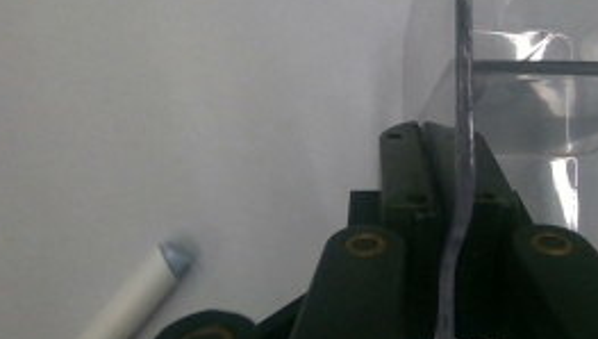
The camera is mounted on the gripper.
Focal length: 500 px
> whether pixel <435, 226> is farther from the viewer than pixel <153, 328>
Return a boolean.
False
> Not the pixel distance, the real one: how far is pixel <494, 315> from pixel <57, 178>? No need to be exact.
Approx. 15 cm.
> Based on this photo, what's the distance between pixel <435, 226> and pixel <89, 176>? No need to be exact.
Approx. 14 cm.
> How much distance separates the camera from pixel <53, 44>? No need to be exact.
Approx. 19 cm.
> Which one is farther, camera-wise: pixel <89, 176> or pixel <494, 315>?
Pixel <89, 176>.
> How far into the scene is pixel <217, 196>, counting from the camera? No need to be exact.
Approx. 18 cm.
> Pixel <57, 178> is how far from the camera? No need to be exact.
Approx. 18 cm.
